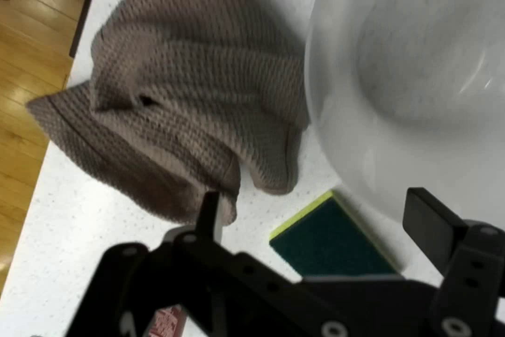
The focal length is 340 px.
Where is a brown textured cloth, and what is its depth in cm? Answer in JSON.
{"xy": [186, 106], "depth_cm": 19.4}
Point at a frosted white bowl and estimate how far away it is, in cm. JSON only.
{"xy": [425, 69], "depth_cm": 24.9}
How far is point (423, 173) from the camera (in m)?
0.259
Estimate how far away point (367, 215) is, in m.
0.300
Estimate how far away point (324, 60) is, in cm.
22.0
